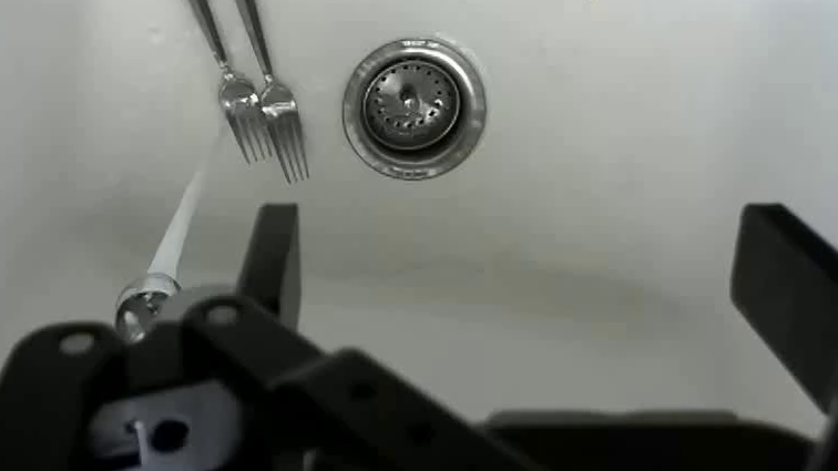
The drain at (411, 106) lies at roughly 65 centimetres from the camera.
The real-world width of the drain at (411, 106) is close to 11 centimetres.
